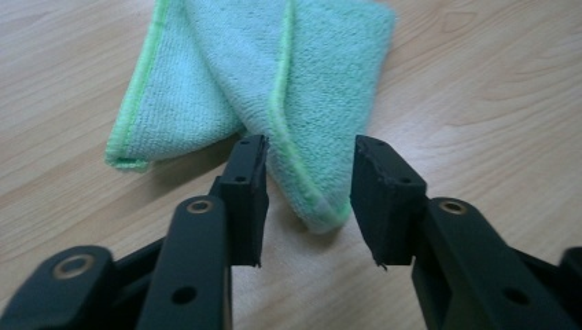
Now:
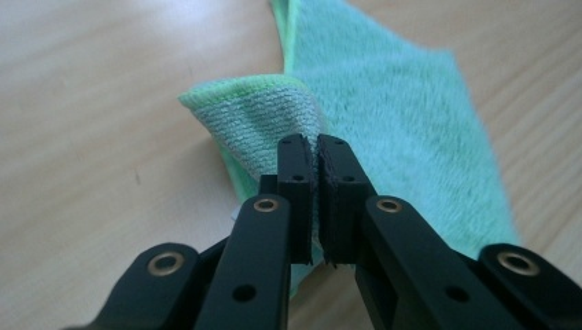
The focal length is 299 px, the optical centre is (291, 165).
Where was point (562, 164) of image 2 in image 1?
out of view
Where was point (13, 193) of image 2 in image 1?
out of view
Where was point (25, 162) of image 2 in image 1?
out of view
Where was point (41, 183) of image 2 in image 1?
out of view
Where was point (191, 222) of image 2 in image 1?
out of view
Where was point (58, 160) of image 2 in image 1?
out of view
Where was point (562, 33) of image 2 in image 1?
out of view
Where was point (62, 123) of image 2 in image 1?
out of view
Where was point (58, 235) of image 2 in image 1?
out of view
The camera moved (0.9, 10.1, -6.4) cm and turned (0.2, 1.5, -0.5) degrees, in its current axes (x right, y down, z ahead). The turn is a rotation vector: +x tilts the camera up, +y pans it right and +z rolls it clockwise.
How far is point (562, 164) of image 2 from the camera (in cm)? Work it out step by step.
Match in image 1: out of view, so can't triangulate
Depth by eye ~ 17.0 cm
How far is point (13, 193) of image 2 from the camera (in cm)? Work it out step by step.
Match in image 1: out of view, so can't triangulate
Depth by eye ~ 15.8 cm
